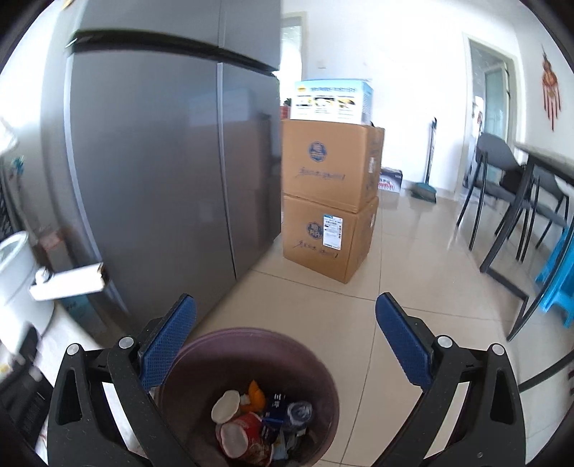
In this image, the depth of the dark purple trash bin at (299,371) is roughly 13 in.
Depth-wise, of the spot at (438,351) and the orange peel at (257,393), the nearer is the spot at (438,351).
The camera is separated from the grey fridge at (161,179) by 16 in.
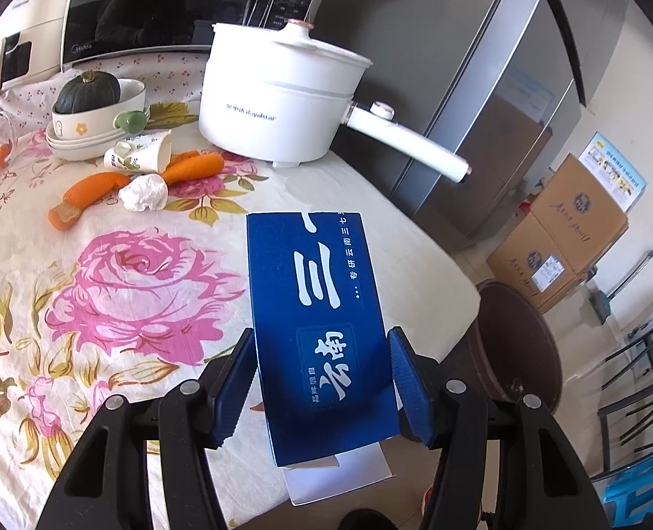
In this image, the depth of the white electric pot at (281,102) is roughly 11 in.
Depth-wise, of the bin at (519,341) and the tipped paper cup at (143,153), the nearer is the tipped paper cup.
The camera is separated from the floral tablecloth at (106,283) by 7 in.
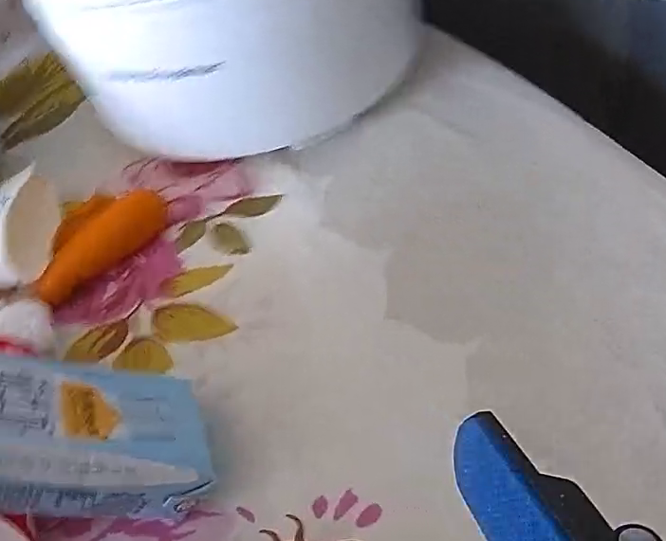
In this image, the depth of the light-blue drink carton at (74,433) is roughly 7 in.
Depth-wise, of the spot at (249,471) and the spot at (246,232), the nearer is the spot at (249,471).
The camera is separated from the spot at (138,51) by 10 in.
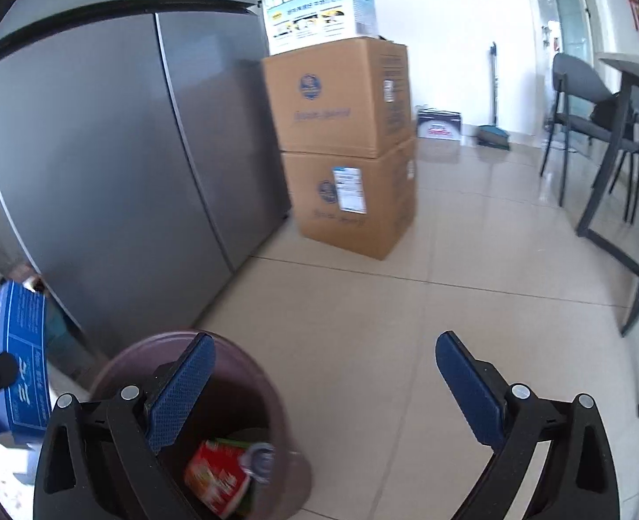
In this image, the depth of the spot at (196,160) is roughly 22 in.
Depth-wise, of the spot at (213,140) and the grey fridge at (107,171), the nearer is the grey fridge at (107,171).
The camera is separated from the spot at (484,140) by 62 in.
